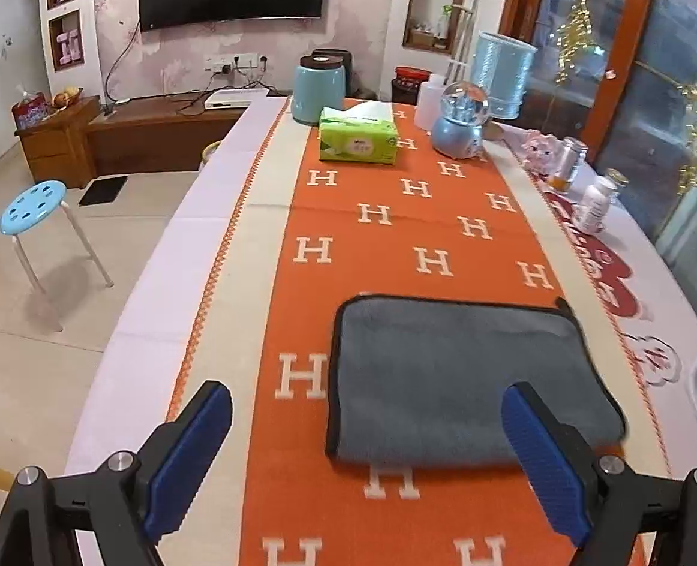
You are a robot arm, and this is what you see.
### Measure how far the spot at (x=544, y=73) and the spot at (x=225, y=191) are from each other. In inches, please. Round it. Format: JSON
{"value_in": 50}

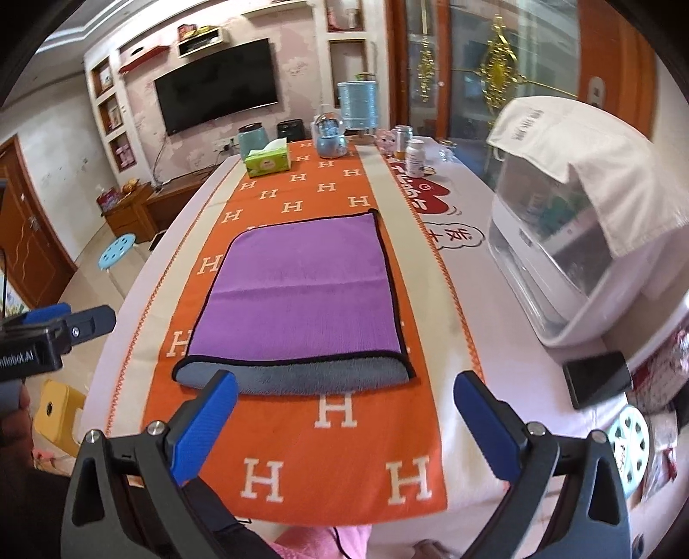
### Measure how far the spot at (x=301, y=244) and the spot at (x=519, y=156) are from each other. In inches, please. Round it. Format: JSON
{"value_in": 15}

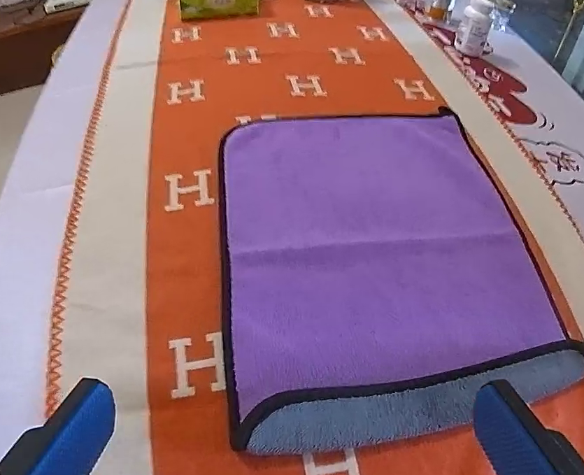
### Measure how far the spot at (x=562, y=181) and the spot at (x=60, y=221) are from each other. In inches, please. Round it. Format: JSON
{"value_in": 23}

